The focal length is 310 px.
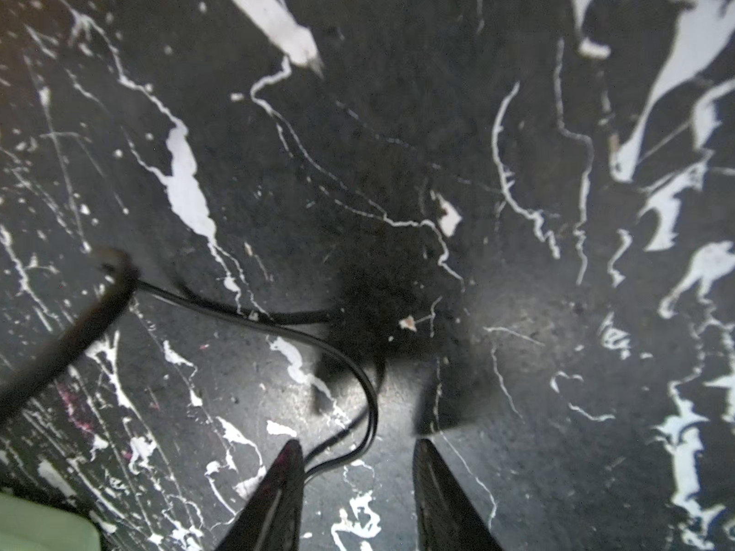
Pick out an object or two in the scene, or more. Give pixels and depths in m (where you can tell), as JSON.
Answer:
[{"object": "thin black cable", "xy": [351, 363]}, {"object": "scale", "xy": [4, 520], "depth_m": 0.120}]

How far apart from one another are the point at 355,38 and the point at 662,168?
0.257 feet

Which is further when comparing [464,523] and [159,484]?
[159,484]

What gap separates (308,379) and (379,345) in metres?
0.027

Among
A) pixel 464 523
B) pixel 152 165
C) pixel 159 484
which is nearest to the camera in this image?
pixel 464 523

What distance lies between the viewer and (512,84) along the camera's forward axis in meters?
0.073

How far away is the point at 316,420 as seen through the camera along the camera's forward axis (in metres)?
0.107

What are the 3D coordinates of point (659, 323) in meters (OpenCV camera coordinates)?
(0.080, 0.012, 0.086)

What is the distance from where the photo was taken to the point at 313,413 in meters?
0.106

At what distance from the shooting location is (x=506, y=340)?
0.092m

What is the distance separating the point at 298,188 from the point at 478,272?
0.178 feet

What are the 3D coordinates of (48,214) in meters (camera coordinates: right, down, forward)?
(-0.099, -0.018, 0.093)

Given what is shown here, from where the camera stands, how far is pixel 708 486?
0.101 meters

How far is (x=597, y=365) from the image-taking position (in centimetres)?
9.2

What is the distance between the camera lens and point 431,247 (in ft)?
0.281

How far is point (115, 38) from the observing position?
0.253 ft

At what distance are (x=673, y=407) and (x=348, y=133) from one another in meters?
0.120

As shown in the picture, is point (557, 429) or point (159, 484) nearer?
point (557, 429)
